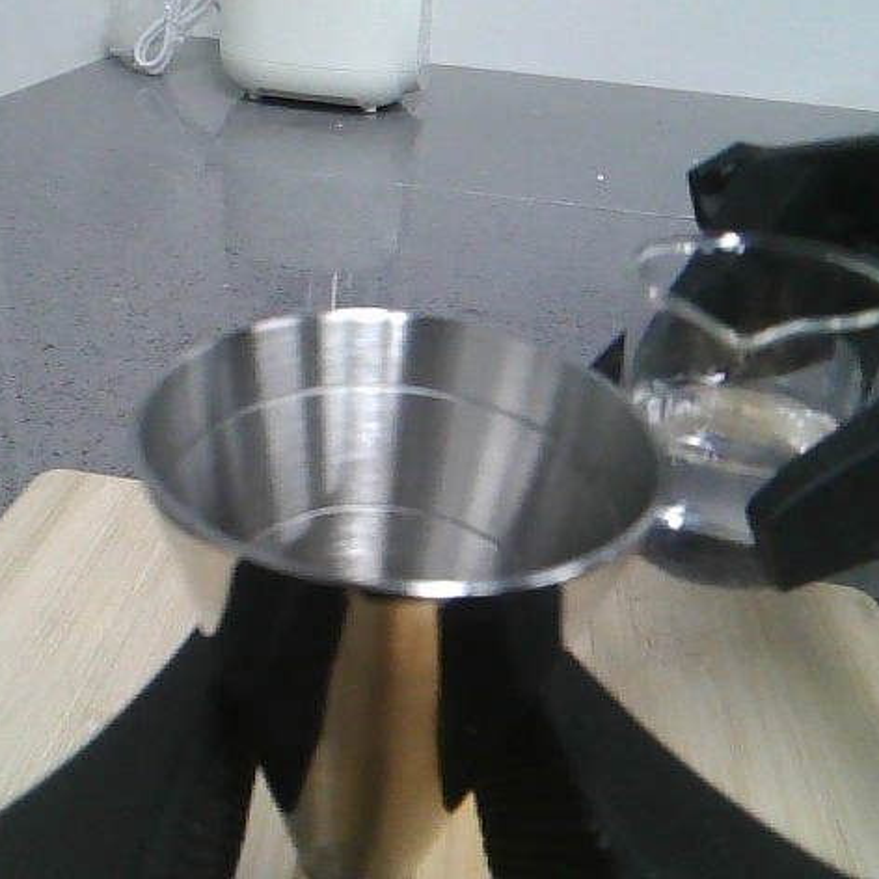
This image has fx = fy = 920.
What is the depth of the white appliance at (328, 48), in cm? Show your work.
Real size: about 20.5 cm
Endpoints: (220, 48), (427, 48)
Size in the image = 427 - 220 = 207 px
Depth = focal length * real size / size in the image = 920 * 20.5 / 207 = 91.1 cm
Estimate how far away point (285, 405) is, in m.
0.103
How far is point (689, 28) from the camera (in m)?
1.153
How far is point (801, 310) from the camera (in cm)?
18.2
